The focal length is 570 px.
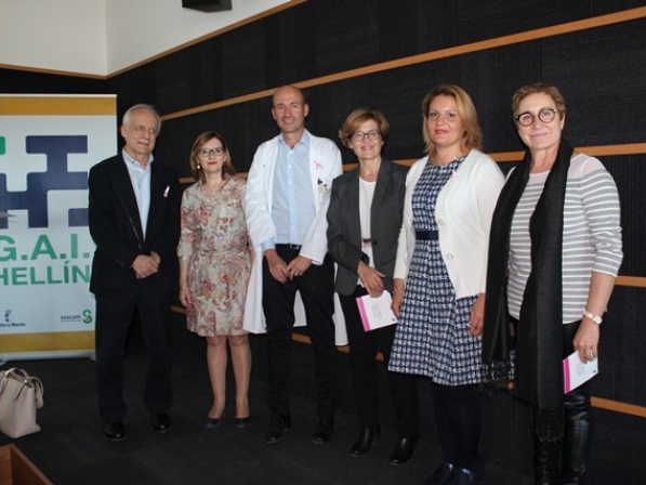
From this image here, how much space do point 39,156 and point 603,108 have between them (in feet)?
13.0

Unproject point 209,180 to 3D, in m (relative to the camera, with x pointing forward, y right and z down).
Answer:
(3.05, -0.60, -0.33)

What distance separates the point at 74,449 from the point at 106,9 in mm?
4035

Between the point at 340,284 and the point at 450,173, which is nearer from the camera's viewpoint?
the point at 450,173

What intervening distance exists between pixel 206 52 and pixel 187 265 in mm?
1875

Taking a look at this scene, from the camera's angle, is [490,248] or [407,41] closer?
[490,248]

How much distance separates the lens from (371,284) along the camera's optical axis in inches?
95.1

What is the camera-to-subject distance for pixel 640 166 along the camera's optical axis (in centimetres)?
211

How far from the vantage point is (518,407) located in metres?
2.48

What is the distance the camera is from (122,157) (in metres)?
2.99

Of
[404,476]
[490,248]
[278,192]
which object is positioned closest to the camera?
[490,248]

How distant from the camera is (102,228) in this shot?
290 cm

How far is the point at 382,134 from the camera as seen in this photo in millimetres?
2535

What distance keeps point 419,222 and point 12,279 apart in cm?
354

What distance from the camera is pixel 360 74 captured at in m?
3.10

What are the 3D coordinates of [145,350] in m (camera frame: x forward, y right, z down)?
(4.76, -1.47, 0.89)

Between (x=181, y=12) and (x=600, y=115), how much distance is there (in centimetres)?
334

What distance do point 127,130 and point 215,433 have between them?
1.65 m

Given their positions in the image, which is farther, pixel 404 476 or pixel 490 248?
pixel 404 476

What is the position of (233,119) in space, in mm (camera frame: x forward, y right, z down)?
(3992, -626, -857)

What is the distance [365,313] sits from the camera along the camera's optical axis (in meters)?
2.42

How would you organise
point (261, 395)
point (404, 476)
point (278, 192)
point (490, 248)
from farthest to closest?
1. point (261, 395)
2. point (278, 192)
3. point (404, 476)
4. point (490, 248)

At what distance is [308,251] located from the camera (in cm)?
271
